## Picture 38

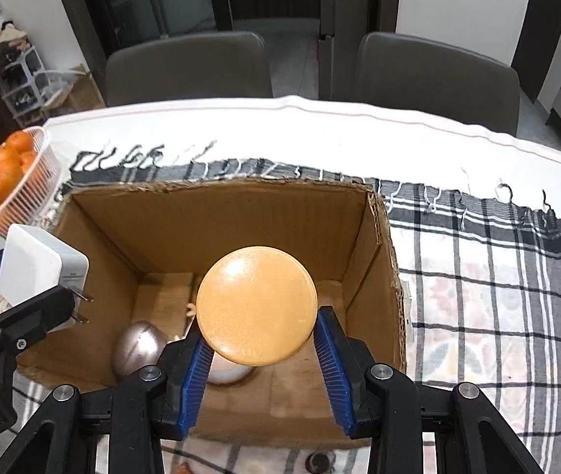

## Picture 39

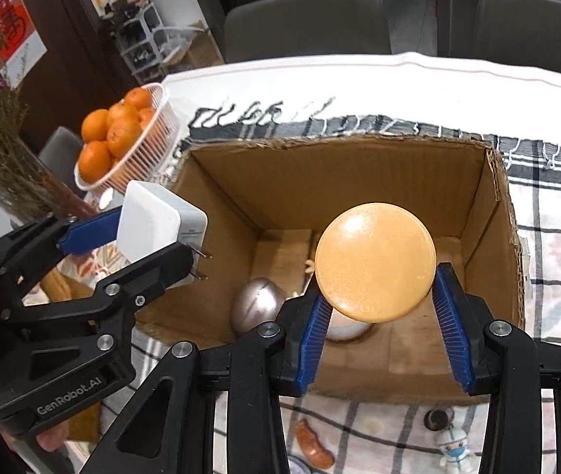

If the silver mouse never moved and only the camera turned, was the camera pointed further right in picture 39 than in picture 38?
no
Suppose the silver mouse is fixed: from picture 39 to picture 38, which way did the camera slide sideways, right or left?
right
